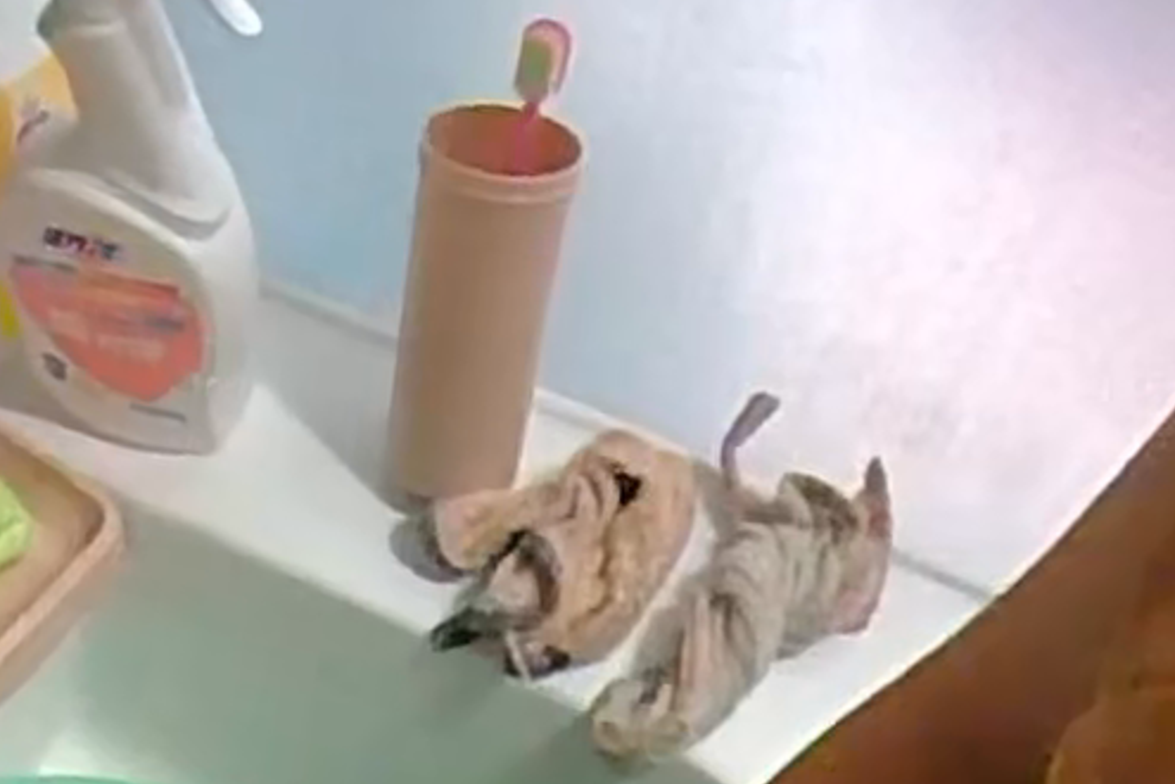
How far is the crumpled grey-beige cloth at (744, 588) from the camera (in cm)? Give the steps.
Endpoints: (779, 400), (603, 753)
True size ≈ 14.9 cm
Size in pixels = √((779 - 603)² + (753 - 400)²) = 394 px
Focal length ≈ 1610 px
Depth = focal length · true size / size in pixels = 1610 · 14.9 / 394 = 60.9 cm
